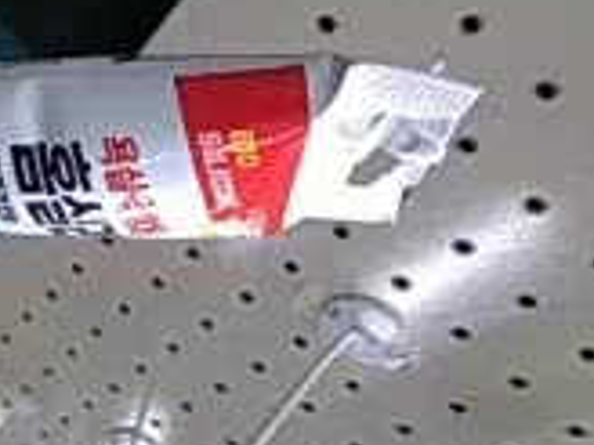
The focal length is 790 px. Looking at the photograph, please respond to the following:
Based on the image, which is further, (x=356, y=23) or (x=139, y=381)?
(x=139, y=381)

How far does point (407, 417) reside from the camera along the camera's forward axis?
1.100 ft

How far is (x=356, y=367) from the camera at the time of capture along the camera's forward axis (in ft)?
1.065

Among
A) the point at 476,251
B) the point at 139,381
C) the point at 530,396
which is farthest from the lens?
the point at 139,381

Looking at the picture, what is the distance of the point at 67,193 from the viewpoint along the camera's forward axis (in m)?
0.093

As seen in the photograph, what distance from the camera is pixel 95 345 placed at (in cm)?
37.1

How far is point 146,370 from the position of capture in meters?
0.371

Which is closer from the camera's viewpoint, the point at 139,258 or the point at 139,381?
the point at 139,258

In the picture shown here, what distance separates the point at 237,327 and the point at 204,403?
6.1cm

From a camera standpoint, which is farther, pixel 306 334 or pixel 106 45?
pixel 306 334

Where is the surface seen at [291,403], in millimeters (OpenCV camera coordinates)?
(-4, 74, 339)

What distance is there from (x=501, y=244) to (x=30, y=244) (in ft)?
0.633

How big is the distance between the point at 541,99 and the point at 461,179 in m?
0.036

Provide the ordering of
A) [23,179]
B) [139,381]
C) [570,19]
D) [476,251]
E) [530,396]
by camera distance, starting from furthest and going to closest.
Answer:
[139,381]
[530,396]
[476,251]
[570,19]
[23,179]

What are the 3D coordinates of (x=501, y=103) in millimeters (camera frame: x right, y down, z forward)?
(56, -35, 238)

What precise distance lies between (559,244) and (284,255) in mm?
90

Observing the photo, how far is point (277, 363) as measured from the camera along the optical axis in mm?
337

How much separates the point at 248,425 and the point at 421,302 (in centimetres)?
12.0

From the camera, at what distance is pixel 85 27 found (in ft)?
0.919

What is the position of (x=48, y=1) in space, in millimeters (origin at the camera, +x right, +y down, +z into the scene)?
(-93, -83, 279)

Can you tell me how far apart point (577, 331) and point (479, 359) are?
35mm

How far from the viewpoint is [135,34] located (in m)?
0.278

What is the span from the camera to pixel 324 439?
0.360 metres
